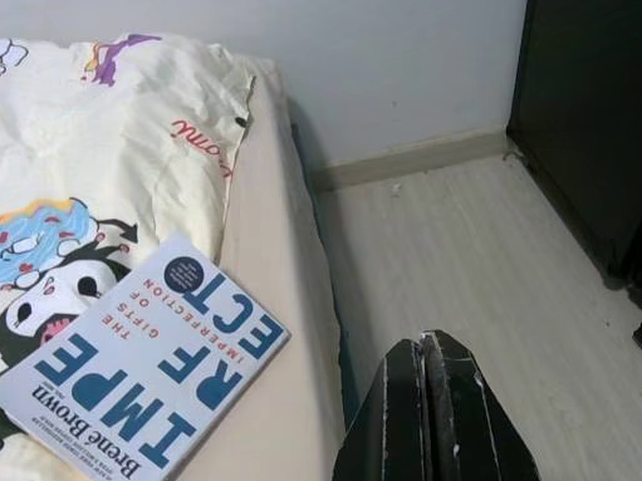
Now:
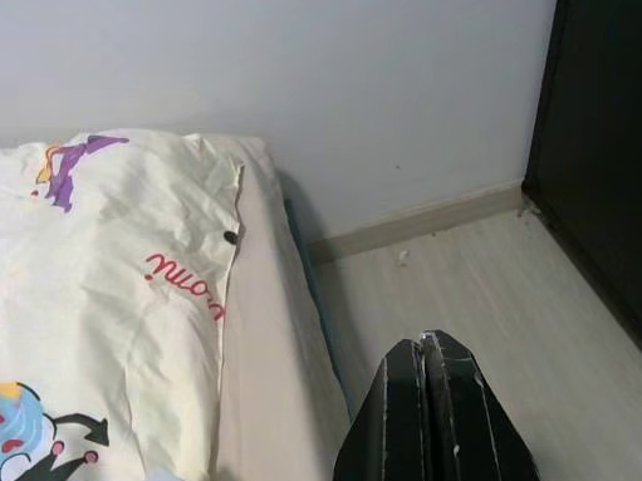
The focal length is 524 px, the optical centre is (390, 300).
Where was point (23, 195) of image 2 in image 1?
[73, 79]
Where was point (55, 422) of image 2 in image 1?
[99, 223]
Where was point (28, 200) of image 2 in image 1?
[78, 83]
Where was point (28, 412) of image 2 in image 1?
[78, 216]
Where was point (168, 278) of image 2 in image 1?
[189, 139]
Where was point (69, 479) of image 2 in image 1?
[108, 257]
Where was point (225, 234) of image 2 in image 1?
[236, 119]
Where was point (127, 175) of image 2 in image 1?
[160, 62]
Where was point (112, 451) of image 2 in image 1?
[139, 247]
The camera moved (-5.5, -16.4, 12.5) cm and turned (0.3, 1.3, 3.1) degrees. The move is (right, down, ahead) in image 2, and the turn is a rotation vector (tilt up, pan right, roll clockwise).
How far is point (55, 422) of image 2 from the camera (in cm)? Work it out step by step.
Same point in image 1: (99, 223)
Lens distortion: small
Corrected for the turn = (99, 223) rotated by (-0.3, -1.3, -3.1) degrees = (80, 241)
Shift in y = 241 - 422 = -181 px
Pixels from centre = 241 - 300 = -59 px
Depth = (focal length * move down - pixels from centre * move ahead) / shift = (524 * (-16.4) - (-59) * 12.5) / (-181) = (-8593.6 - (-737.5)) / (-181) = -7856.1 / (-181) = 43.4 cm
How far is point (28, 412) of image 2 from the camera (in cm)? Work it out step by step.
Same point in image 1: (78, 216)
Lens distortion: small
Corrected for the turn = (78, 216) rotated by (-0.3, -1.3, -3.1) degrees = (58, 235)
Shift in y = 235 - 412 = -177 px
Pixels from centre = 235 - 300 = -65 px
Depth = (focal length * move down - pixels from centre * move ahead) / shift = (524 * (-16.4) - (-65) * 12.5) / (-177) = (-8593.6 - (-812.5)) / (-177) = -7781.1 / (-177) = 44.0 cm
